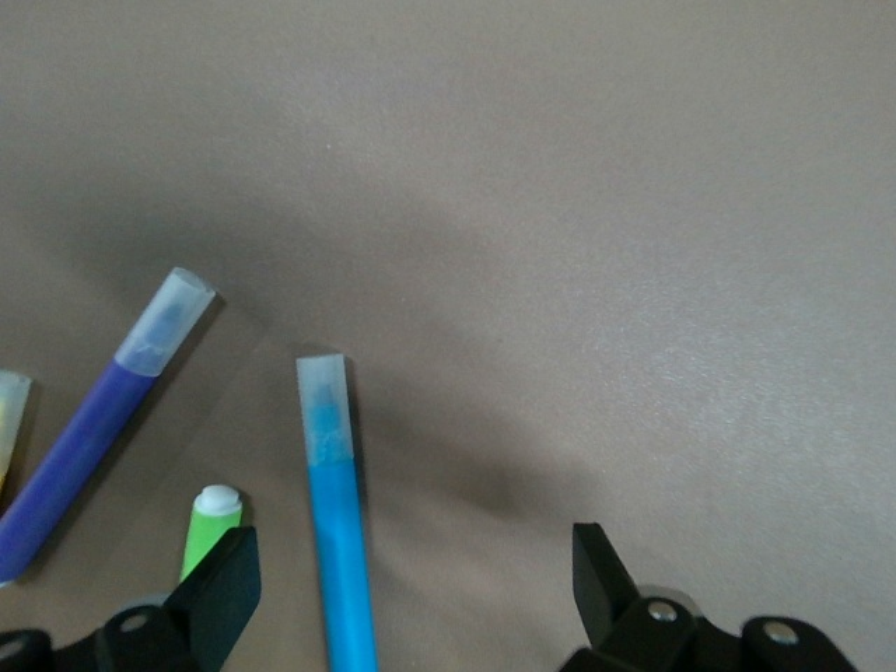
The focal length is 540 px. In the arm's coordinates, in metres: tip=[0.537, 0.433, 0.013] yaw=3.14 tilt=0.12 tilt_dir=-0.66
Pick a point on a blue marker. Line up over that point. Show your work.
Blue marker: at (340, 559)
Going straight down, the gripper lands at: (423, 515)
Error right in the picture ≈ -0.025 m
Error up in the picture ≈ -0.011 m
Picture right, in the arm's axes = (cos(yaw), sin(yaw)) = (cos(3.14), sin(3.14)) = (-1.000, 0.002)
Picture up, in the arm's axes = (-sin(yaw), cos(yaw)) = (-0.002, -1.000)
Move = error right · picture right + error up · picture up = -0.025 · (-1.000, 0.002) + (-0.011) · (-0.002, -1.000) = (0.025, 0.011) m
New position = tip + move = (0.537, 0.433) + (0.025, 0.011) = (0.562, 0.444) m
Distance to move = √(0.025² + 0.011²) = 0.027 m
Lined up before the move (within 0.02 m)? 0.027 ≥ 0.02, so no
